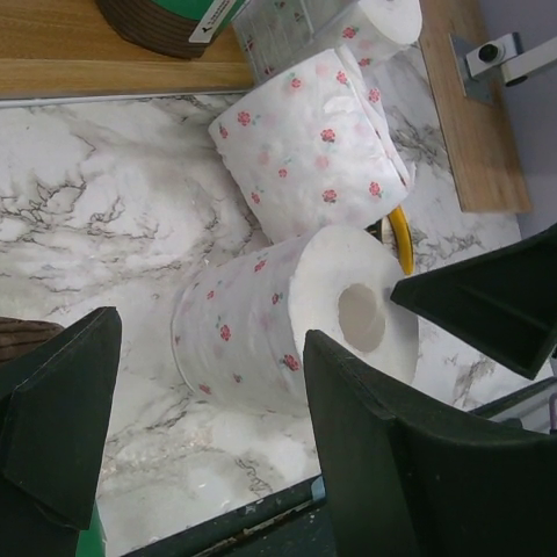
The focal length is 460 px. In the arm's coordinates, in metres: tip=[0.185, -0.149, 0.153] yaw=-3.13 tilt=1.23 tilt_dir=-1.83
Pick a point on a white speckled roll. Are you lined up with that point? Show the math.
White speckled roll: at (241, 322)
Where the gripper would land if it went straight down: (65, 370)
Error right in the image ~ 0.068 m
Error up in the image ~ 0.023 m
Image right, in the arm's axes = (cos(yaw), sin(yaw)) = (cos(-3.13), sin(-3.13)) = (-1.000, -0.012)
Image up, in the arm's axes = (-sin(yaw), cos(yaw)) = (0.012, -1.000)
Move = error right * image right + error up * image up = 0.068 * (-1.000, -0.012) + 0.023 * (0.012, -1.000) = (-0.068, -0.024) m
Goal = tip + move = (0.185, -0.149) + (-0.068, -0.024) = (0.117, -0.173) m
Distance to move = sqrt((-0.068)**2 + (-0.024)**2) = 0.072 m
Lined up (within 0.02 m)? 0.072 >= 0.02, so no
